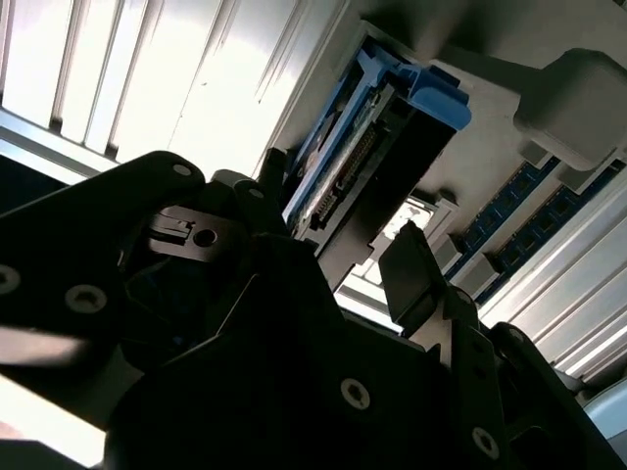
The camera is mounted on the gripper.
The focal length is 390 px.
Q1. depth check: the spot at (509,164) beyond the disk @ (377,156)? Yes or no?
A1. yes

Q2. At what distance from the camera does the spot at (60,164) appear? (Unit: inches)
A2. 11.1 in

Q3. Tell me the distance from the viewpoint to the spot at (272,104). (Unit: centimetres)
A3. 26.0 cm

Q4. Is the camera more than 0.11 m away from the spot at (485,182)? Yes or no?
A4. yes

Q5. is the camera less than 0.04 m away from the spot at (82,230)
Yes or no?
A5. no

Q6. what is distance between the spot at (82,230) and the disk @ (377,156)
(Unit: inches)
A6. 3.1 in

